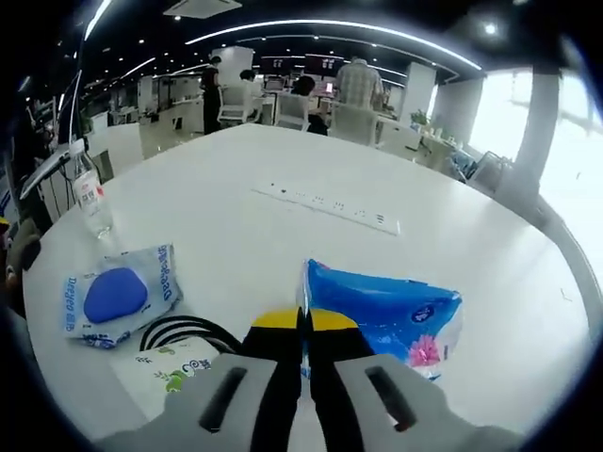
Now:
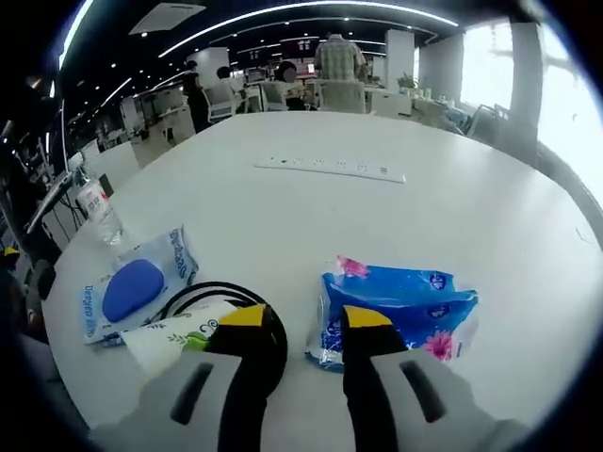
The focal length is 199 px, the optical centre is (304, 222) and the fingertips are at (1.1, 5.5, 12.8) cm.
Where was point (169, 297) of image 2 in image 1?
[151, 316]
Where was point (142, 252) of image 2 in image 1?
[129, 261]
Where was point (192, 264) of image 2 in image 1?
[177, 292]
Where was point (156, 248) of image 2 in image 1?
[144, 260]
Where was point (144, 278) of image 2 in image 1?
[128, 288]
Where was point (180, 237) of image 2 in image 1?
[168, 257]
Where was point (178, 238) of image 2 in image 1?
[166, 258]
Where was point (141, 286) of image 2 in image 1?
[125, 296]
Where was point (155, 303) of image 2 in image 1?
[137, 317]
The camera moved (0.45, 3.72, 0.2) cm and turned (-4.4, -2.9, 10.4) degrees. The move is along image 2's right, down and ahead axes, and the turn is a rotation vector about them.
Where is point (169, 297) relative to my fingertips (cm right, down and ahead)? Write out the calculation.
Same point in image 1: (151, 316)
Lens distortion: too large to triangulate
Depth ≈ 16.2 cm
Right of the camera ≈ -14.2 cm
Down from the camera ≈ 7.8 cm
Offset = (right, down, depth) − fingertips = (-14.2, 7.8, 16.2) − (1.1, 5.5, 12.8) = (-15.3, 2.3, 3.4) cm
Between the fingers? no
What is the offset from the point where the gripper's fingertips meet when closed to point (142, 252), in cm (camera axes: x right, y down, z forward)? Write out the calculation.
Same point in image 1: (129, 261)
Lens distortion: too large to triangulate
Depth ≈ 20.5 cm
Right of the camera ≈ -22.3 cm
Down from the camera ≈ 4.2 cm
Offset = (right, down, depth) − fingertips = (-22.3, 4.2, 20.5) − (1.1, 5.5, 12.8) = (-23.4, -1.3, 7.7) cm
Between the fingers? no
